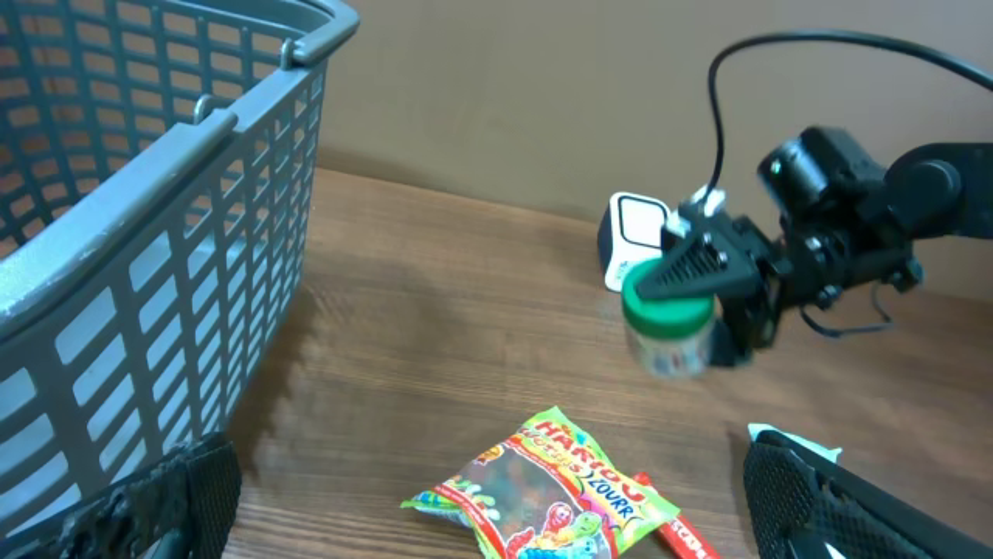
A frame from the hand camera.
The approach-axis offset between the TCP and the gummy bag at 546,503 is 18 cm.
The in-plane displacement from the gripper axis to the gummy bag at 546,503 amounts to 4 cm to the right and 23 cm down.
